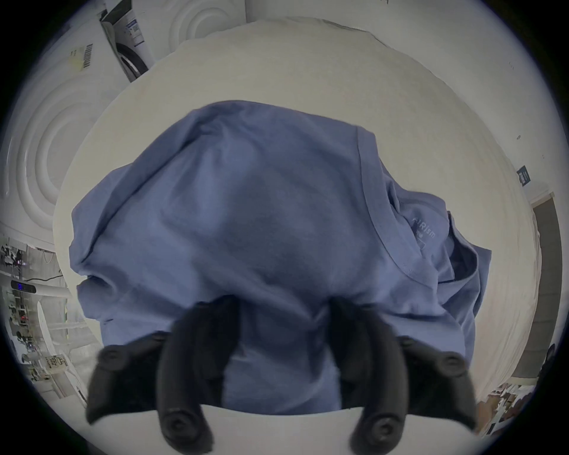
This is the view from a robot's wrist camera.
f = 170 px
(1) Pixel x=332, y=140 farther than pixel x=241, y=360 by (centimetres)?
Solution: 2.7 cm.
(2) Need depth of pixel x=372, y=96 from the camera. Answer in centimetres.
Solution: That's 14.9 cm.
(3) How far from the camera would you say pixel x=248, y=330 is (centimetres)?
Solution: I'd say 10.2 cm.
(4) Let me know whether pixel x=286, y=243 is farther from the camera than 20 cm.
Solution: no
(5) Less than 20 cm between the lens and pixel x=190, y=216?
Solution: yes
